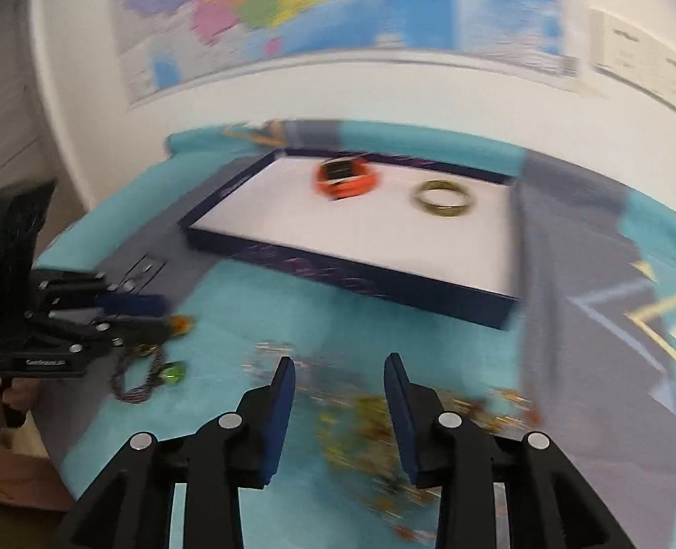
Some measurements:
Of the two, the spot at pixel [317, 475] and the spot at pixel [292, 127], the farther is the spot at pixel [292, 127].
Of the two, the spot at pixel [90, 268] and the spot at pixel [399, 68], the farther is the spot at pixel [399, 68].
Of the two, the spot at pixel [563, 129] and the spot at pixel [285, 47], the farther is the spot at pixel [285, 47].
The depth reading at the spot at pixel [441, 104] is 338 mm.
